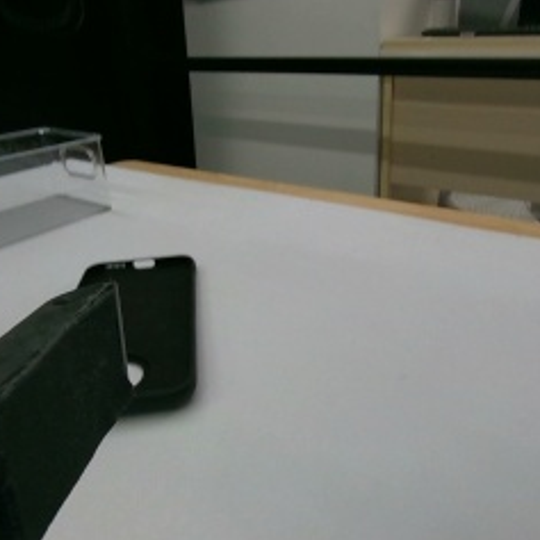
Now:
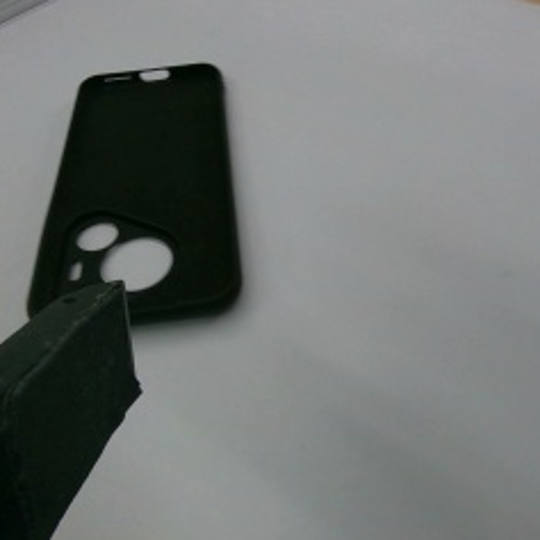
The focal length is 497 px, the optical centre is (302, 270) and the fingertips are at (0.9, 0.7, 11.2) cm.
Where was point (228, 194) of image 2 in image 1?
[193, 331]
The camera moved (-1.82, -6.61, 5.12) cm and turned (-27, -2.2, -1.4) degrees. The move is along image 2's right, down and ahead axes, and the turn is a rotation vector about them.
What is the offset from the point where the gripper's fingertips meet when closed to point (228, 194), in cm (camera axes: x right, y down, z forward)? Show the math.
Match in image 1: (193, 331)
Lens distortion: small
Without the rotation = (193, 331) rotated by (27, 2.2, 1.4) degrees = (209, 87)
Shift in y = 87 - 194 = -107 px
Pixels from centre = 87 - 270 = -183 px
Depth = (focal length * move down - pixels from centre * move ahead) / shift = (497 * (-6.61) - (-183) * 5.12) / (-107) = (-3285.17 - (-936.96)) / (-107) = -2348.21 / (-107) = 21.9 cm
Right of the camera = (x - centre x) * depth / focal length = (228 - 302) * 21.9 / 497 = -3.3 cm
Down from the camera = (y - centre y) * depth / focal length = (194 - 270) * 21.9 / 497 = -3.3 cm
From the fingertips = (right, down, depth) - fingertips = (-3.3, -3.3, 21.9) - (0.9, 0.7, 11.2) = (-4.2, -4.0, 10.7) cm
Would the fingertips close on that exact spot? no
